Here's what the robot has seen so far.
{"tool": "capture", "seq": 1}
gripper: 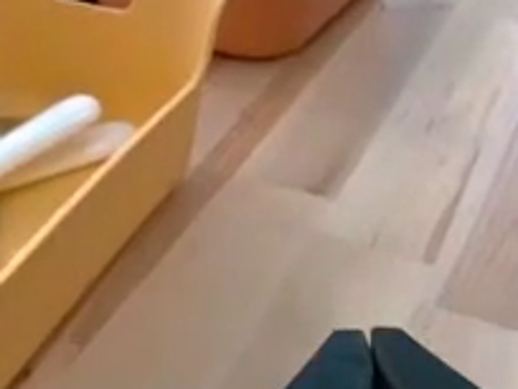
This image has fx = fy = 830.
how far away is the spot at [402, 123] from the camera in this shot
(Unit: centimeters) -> ~38.6 cm
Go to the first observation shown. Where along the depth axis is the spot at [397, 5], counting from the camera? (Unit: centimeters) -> ~50.4 cm
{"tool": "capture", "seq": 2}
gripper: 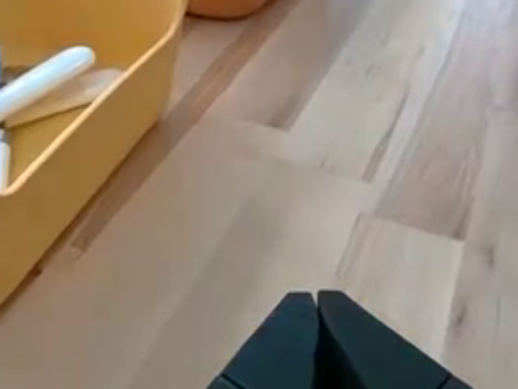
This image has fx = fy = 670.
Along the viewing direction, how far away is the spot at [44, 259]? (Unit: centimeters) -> ~25.0 cm
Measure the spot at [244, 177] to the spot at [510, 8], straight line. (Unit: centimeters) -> ~27.6 cm
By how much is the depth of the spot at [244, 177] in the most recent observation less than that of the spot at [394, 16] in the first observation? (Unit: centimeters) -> 19.6 cm
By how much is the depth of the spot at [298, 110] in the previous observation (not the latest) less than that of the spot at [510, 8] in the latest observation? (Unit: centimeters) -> 7.3 cm
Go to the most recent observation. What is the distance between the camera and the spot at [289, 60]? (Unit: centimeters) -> ~38.4 cm
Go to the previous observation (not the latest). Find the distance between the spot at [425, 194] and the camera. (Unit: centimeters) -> ~33.8 cm
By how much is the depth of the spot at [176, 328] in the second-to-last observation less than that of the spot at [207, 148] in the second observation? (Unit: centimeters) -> 4.2 cm
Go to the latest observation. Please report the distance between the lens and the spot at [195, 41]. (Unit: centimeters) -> ~39.4 cm
